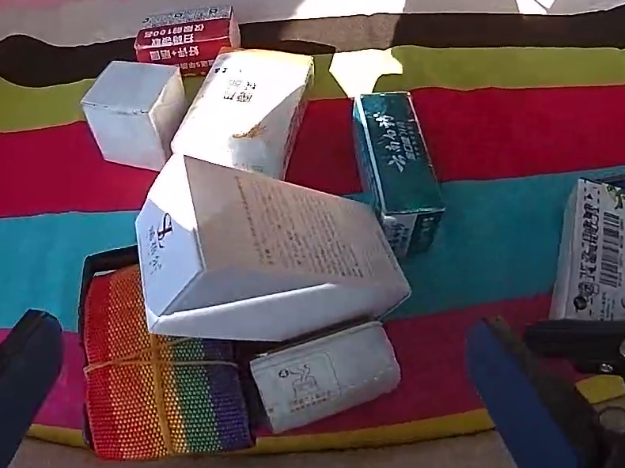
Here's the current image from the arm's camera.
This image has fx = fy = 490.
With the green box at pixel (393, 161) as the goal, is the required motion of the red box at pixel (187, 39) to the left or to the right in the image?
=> right
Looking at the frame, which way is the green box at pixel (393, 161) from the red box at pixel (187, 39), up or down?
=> down
